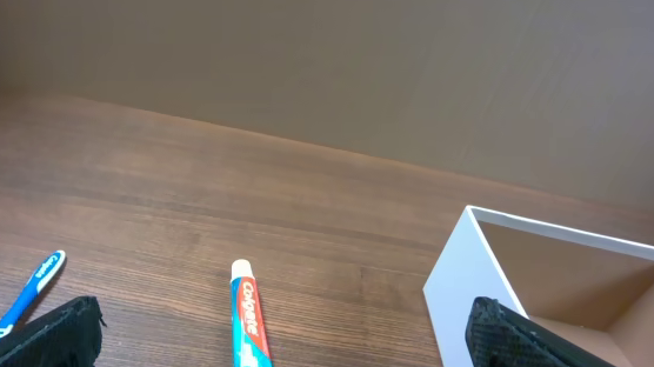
Point the gripper at the red-and-blue toothpaste tube at pixel [249, 333]: going by the camera picture, up or down?
Head down to aim at the red-and-blue toothpaste tube at pixel [249, 333].
quick check: the red-and-blue toothpaste tube at pixel [249, 333] left or right of the tool tip
Should be left.
which way to nudge the arm for the blue toothbrush at pixel [24, 298], left or right
Left, judging by the image.
Tell me how much farther the gripper must advance to line up with the blue toothbrush at pixel [24, 298]. (Unit: centimetres)
Approximately 13.4 centimeters.
